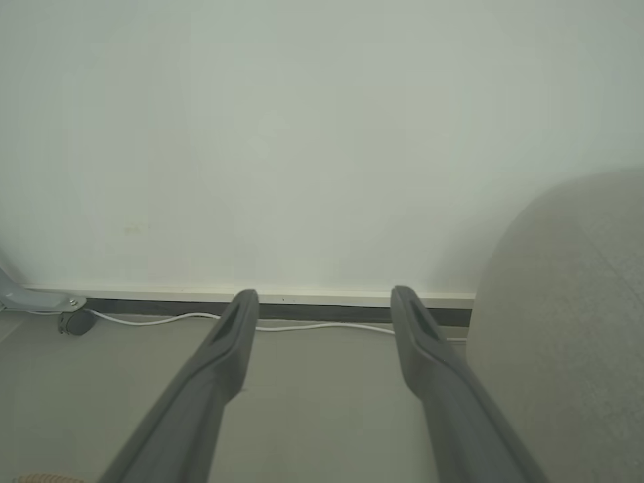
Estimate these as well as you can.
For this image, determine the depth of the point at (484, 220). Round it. roughly 48 centimetres
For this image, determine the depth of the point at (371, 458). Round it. roughly 42 centimetres
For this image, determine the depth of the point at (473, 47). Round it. roughly 37 centimetres
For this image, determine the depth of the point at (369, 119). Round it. roughly 43 centimetres
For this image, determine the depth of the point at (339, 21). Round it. roughly 38 centimetres
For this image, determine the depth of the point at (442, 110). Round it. roughly 41 centimetres
